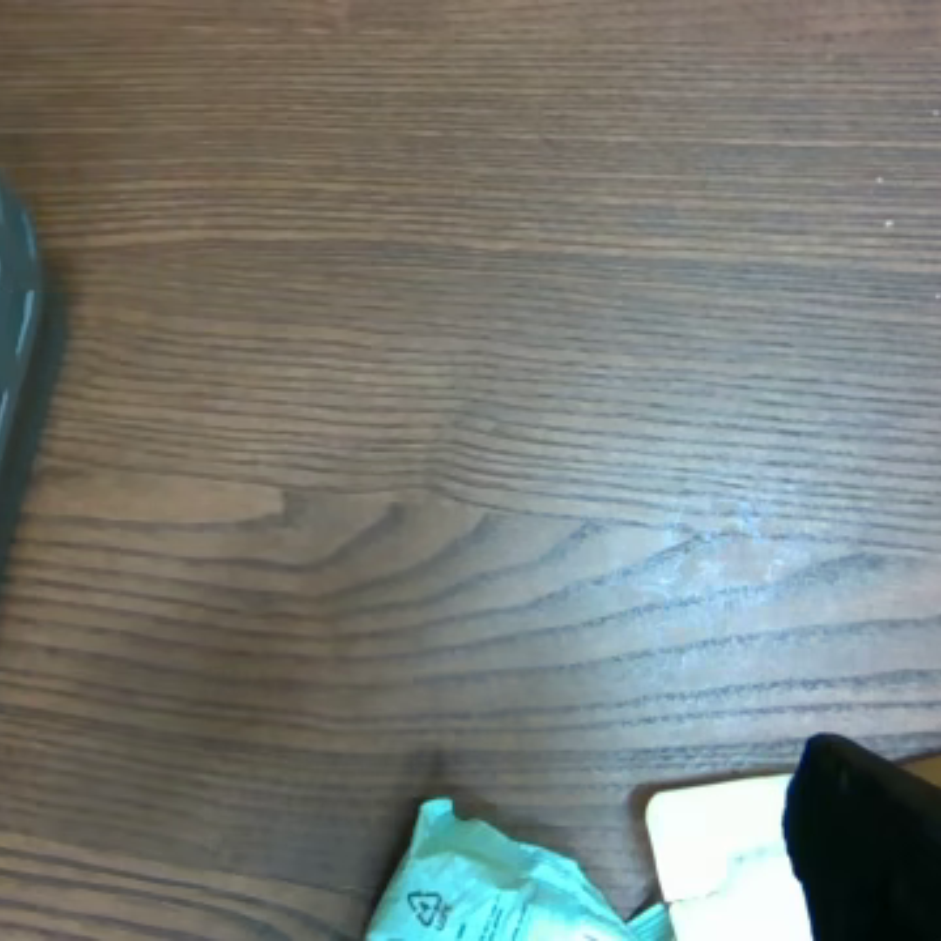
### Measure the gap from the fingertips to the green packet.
Roughly 162 millimeters.

